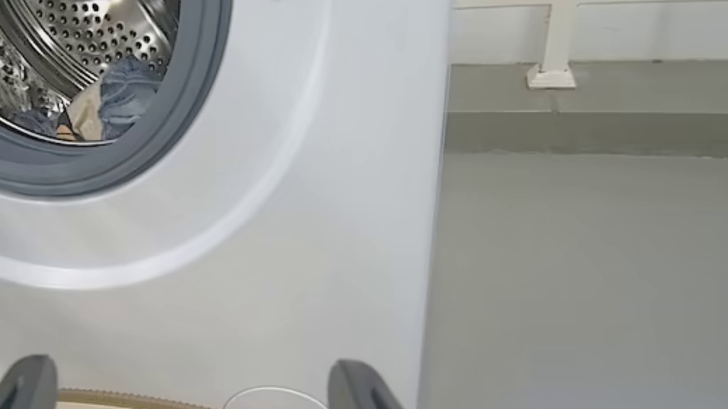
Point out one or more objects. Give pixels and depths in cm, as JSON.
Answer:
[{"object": "washing machine", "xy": [341, 181], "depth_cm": 47.4}]

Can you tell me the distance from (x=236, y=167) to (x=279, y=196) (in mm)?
40

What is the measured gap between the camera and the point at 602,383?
796 mm

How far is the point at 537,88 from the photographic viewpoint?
1.387 meters

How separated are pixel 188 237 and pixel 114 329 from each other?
0.116 m

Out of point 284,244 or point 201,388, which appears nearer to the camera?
point 284,244

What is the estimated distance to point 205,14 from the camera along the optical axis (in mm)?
447

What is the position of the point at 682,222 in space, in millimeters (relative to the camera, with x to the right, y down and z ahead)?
(438, 33, 1120)

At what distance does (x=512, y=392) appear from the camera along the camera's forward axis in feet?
2.542

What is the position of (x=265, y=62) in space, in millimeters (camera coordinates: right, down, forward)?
(-64, -92, 461)

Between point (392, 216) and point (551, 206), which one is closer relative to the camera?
point (392, 216)

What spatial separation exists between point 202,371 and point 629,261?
2.173 ft

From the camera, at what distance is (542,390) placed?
78.2cm

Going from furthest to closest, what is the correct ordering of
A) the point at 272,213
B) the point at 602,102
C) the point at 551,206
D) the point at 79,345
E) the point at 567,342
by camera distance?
the point at 602,102 → the point at 551,206 → the point at 567,342 → the point at 79,345 → the point at 272,213

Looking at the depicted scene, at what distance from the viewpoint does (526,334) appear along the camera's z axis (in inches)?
34.10

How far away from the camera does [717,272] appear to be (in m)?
1.000

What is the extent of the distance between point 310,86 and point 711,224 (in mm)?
833

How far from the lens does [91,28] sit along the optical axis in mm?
831
